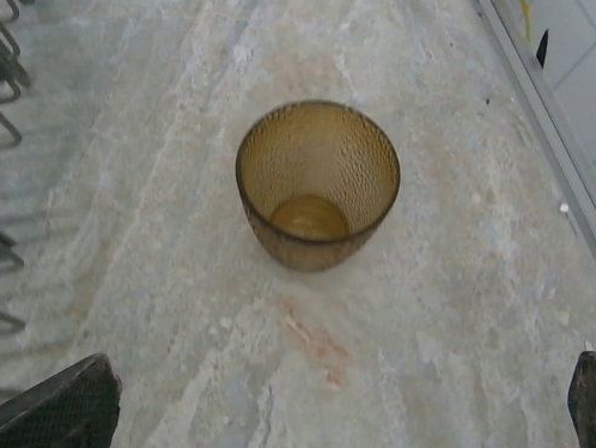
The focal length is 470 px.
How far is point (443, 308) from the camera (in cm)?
26.9
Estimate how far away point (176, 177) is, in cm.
28.4
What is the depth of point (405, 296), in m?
0.27
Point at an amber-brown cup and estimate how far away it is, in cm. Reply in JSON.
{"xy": [317, 164], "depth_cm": 26.0}
